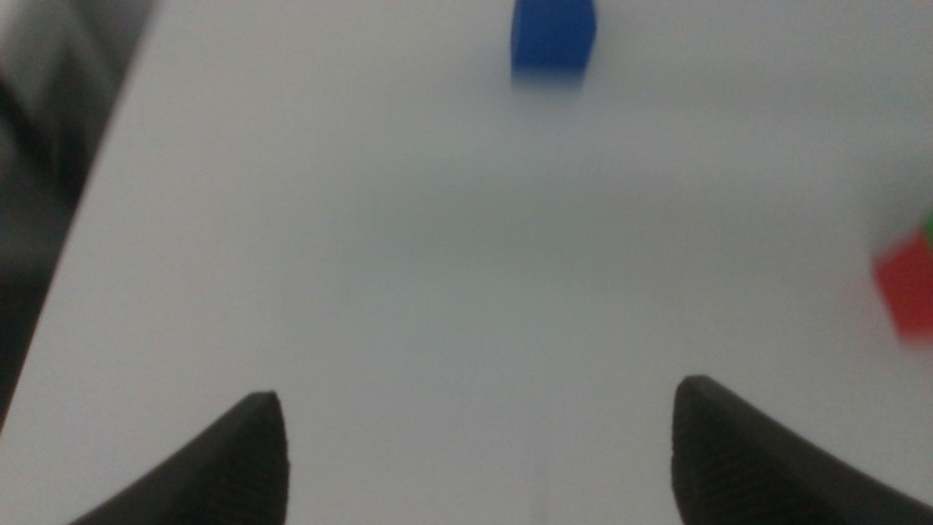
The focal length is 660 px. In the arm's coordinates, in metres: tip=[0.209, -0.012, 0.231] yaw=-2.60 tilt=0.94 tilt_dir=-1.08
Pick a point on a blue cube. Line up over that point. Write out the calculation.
Blue cube: pixel (551, 22)
Spot straight below the gripper: below the picture
Gap right in the picture ~ 0.065 m
Gap up in the picture ~ 0.318 m
Picture right, in the arm's axes = (cos(yaw), sin(yaw)) = (cos(-2.60), sin(-2.60)) = (-0.857, -0.516)
Picture up, in the arm's axes = (-sin(yaw), cos(yaw)) = (0.516, -0.857)
Move = gap right * picture right + gap up * picture up = 0.065 * (-0.857, -0.516) + 0.318 * (0.516, -0.857) = (0.108, -0.306) m
Target = tip + move = (0.209, -0.012) + (0.108, -0.306) = (0.317, -0.318) m
Length of the move = sqrt(0.108**2 + (-0.306)**2) = 0.324 m
Lined up before the move (within 0.02 m)? 0.324 >= 0.02, so no
